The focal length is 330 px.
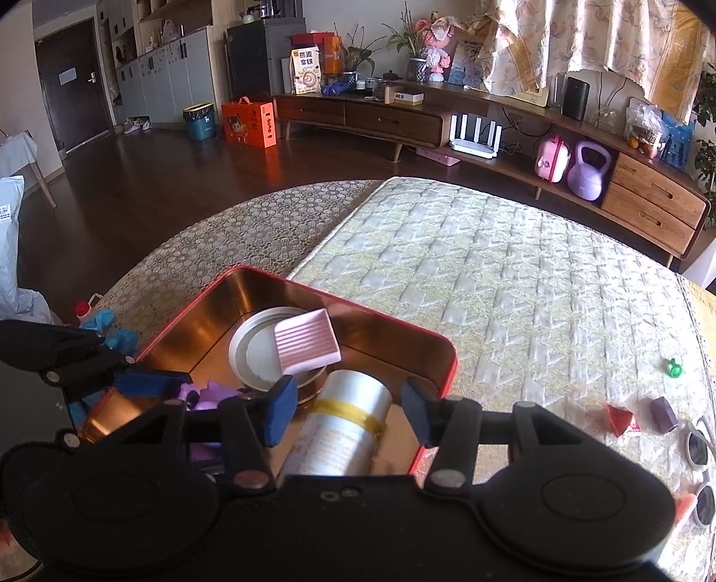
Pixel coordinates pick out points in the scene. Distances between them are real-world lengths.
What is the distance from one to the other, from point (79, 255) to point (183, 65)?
2.009 metres

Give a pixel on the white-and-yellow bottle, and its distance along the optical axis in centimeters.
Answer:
[339, 434], 16.8 centimeters

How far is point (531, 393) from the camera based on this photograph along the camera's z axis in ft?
0.769

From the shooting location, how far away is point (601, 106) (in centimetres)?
107.5

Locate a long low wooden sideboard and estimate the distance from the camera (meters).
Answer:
[447,120], 1.406 meters

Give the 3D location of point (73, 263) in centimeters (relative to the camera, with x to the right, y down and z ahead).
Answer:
(-143.0, -21.5, 126.8)

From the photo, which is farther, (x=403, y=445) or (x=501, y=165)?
(x=501, y=165)

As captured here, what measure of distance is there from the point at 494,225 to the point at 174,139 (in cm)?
308.5

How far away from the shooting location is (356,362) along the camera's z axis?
0.252 metres

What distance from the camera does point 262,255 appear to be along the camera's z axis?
37.3 cm

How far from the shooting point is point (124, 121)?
3.292m

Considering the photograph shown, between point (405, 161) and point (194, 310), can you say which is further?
point (405, 161)

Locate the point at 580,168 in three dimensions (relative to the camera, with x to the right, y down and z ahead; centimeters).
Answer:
(100.7, -60.5, 112.4)

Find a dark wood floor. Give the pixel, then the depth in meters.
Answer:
(148, 188), 1.765 meters

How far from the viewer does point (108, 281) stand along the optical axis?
3.780 ft

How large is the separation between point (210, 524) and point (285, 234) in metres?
0.385

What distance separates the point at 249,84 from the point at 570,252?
92.08 inches

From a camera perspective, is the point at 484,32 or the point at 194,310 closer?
the point at 194,310

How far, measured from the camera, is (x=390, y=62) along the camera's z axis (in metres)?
1.583

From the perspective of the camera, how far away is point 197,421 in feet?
0.269
